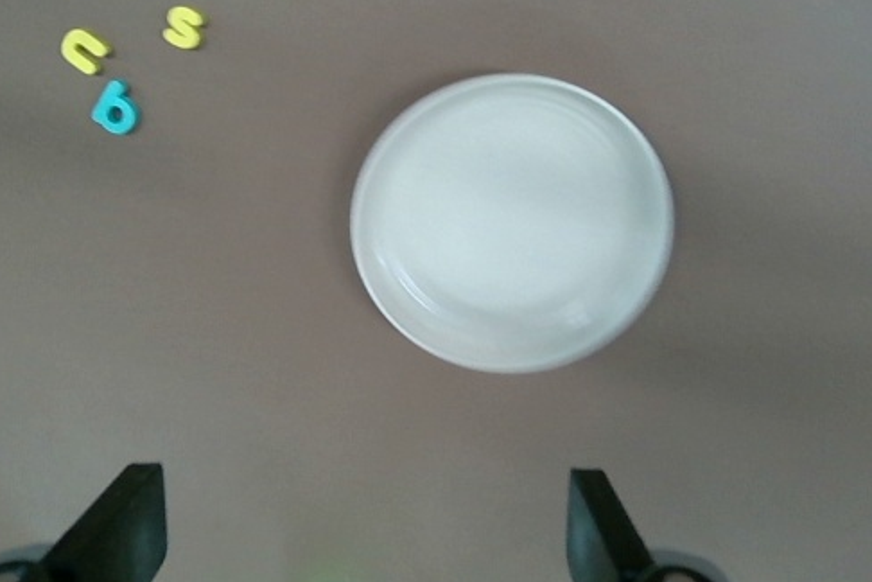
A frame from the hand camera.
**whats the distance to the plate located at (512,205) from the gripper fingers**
0.305 m.

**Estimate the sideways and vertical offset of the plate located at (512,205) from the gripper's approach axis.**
Right: 0.074 m / up: 0.042 m.

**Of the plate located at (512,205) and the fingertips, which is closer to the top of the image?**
The plate located at (512,205).

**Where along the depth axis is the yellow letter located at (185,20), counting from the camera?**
0.420 m.

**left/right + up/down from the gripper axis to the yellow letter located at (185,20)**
Left: 0.128 m / up: 0.156 m.

